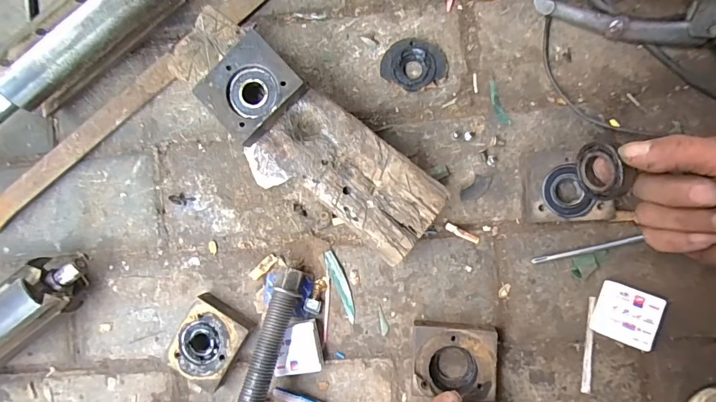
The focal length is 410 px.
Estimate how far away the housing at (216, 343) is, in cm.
44.2
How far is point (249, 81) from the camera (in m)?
0.362
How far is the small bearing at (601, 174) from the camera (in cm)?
31.7
